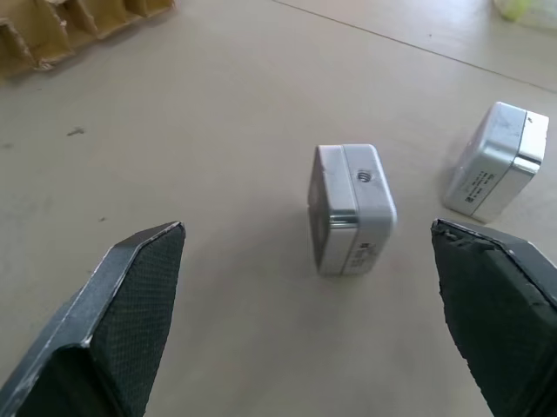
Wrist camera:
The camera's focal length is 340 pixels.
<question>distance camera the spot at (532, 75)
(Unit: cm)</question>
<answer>24.8 cm</answer>
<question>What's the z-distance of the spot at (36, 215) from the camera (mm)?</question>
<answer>155 mm</answer>
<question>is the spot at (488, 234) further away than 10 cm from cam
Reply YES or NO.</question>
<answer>NO</answer>
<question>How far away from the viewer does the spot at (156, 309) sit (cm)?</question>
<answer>7.8 cm</answer>
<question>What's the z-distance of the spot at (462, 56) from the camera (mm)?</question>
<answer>263 mm</answer>
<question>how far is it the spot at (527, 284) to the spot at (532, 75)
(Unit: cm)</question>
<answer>25.8 cm</answer>
